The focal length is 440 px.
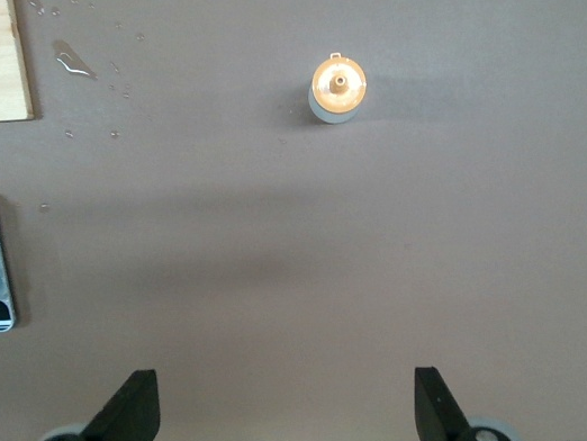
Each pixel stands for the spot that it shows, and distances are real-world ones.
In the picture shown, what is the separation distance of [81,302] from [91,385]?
13.9 cm

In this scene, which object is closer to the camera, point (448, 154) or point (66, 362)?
point (448, 154)

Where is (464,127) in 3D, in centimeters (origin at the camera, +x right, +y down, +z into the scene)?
(22.7, -12.2, 56.1)

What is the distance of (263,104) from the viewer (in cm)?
57.8

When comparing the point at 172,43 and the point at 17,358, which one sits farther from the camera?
the point at 17,358

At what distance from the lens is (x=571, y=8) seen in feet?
1.700

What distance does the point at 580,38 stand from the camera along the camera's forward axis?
525mm

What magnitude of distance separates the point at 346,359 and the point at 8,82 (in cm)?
60.3

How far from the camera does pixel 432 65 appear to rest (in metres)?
0.548

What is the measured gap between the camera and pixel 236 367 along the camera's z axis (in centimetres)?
66.5

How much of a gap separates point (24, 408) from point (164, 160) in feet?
1.542

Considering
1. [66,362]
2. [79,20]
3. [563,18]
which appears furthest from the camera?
[66,362]

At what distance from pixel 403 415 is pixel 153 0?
685mm

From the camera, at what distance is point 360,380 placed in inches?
25.70

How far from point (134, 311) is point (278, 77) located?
398mm

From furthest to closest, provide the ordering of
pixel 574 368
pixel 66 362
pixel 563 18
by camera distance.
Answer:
pixel 66 362 → pixel 574 368 → pixel 563 18

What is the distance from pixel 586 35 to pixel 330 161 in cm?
36.1

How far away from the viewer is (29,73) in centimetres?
59.5

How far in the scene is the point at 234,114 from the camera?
0.584m

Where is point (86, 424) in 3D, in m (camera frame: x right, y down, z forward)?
(-0.330, 0.326, 0.709)

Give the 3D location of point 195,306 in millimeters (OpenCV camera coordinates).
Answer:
(-144, 126, 649)

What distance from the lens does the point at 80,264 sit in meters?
0.650

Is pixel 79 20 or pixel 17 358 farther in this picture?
pixel 17 358
